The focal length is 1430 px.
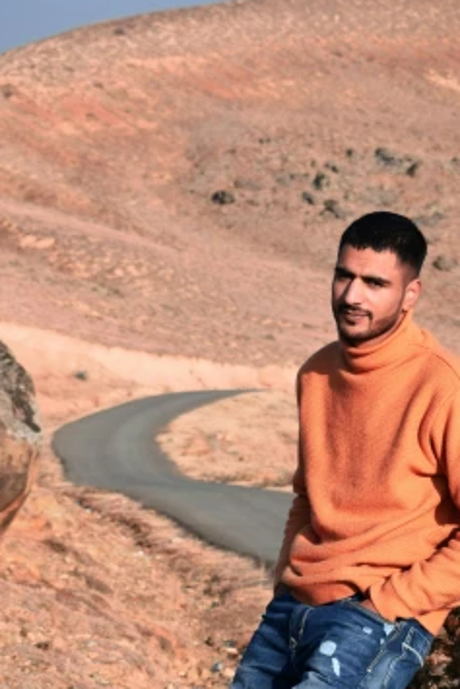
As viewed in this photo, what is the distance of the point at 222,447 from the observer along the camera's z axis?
1021 inches

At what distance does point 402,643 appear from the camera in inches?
183

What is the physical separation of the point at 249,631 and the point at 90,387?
2242 cm

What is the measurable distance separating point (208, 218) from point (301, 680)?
59617 millimetres

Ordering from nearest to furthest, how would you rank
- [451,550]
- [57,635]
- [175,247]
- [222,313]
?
[451,550] → [57,635] → [222,313] → [175,247]

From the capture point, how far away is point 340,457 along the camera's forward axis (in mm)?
4833

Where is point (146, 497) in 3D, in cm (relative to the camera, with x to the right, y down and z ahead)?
(-115, 211, 1967)

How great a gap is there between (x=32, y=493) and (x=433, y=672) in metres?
11.7

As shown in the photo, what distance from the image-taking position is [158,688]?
36.5ft

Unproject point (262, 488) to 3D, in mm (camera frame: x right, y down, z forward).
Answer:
(509, 2207, 21979)

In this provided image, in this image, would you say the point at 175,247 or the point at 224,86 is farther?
the point at 224,86

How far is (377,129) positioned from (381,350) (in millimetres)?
69413

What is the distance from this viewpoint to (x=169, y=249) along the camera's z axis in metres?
56.6

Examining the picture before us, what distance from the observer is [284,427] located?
93.8 ft

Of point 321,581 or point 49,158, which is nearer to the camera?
point 321,581

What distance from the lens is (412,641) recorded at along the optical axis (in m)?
4.68

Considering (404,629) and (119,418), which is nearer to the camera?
(404,629)

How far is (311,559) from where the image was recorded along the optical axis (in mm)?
4763

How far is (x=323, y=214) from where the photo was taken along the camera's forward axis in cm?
6400

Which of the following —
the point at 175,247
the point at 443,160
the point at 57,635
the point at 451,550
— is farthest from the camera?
the point at 443,160

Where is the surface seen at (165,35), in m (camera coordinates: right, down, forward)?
(-3.55, -16.91, 80.98)

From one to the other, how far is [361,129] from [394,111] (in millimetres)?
4100

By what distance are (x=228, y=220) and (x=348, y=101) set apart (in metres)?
15.6
